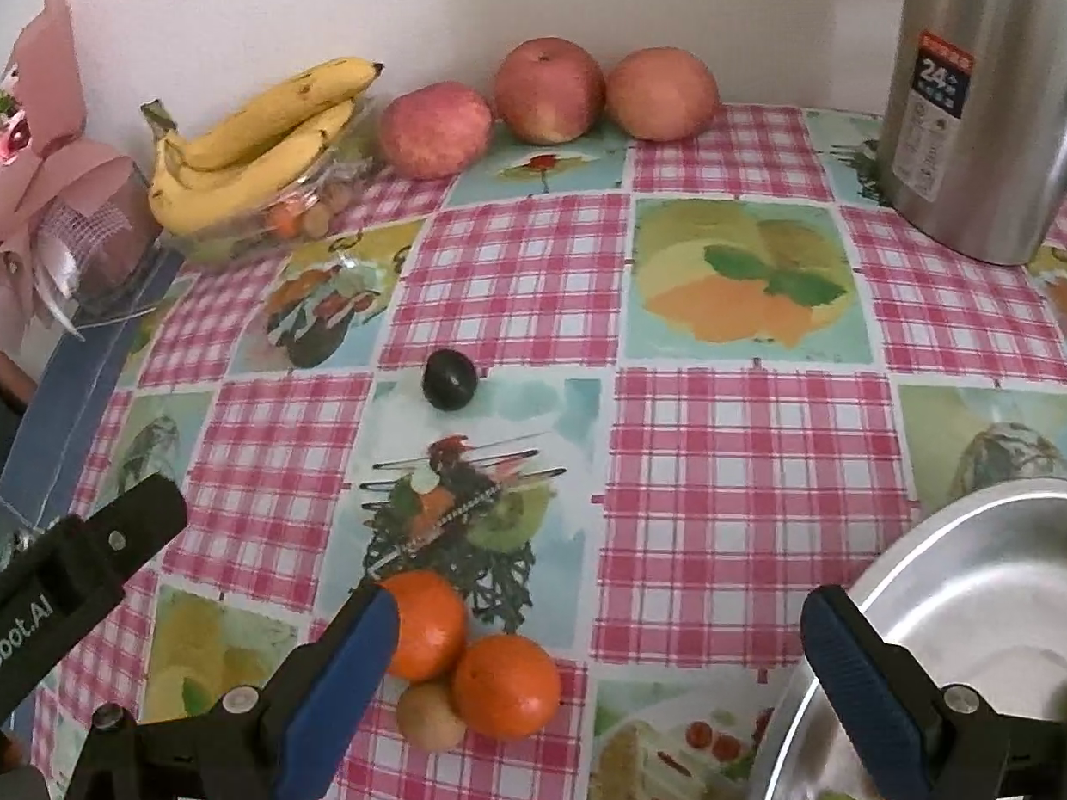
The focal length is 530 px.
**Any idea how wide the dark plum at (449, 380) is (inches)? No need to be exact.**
1 in

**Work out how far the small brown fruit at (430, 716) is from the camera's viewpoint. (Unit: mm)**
Roughly 154 mm.

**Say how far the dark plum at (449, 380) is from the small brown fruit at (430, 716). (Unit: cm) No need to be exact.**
Looks like 14 cm.

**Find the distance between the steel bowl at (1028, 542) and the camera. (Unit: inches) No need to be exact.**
Roughly 6 in.

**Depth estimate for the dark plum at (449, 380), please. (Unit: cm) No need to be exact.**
Roughly 22 cm from the viewpoint.

